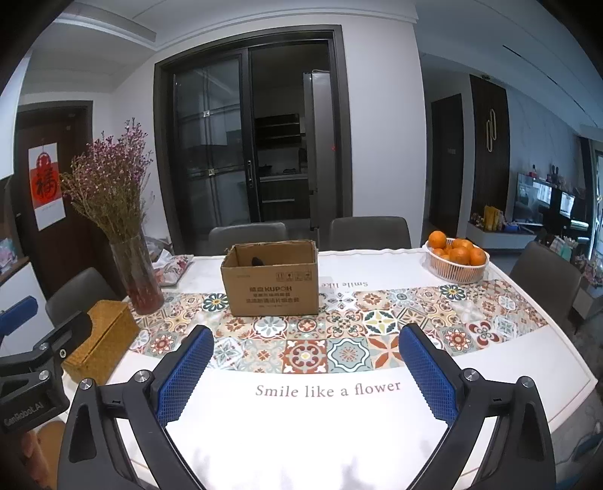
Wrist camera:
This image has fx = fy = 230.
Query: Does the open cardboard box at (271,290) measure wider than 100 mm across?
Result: Yes.
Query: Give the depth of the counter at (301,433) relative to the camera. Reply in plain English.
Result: Close to 303 mm.
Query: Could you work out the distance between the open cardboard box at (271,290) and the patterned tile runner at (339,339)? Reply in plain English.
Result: ~196 mm
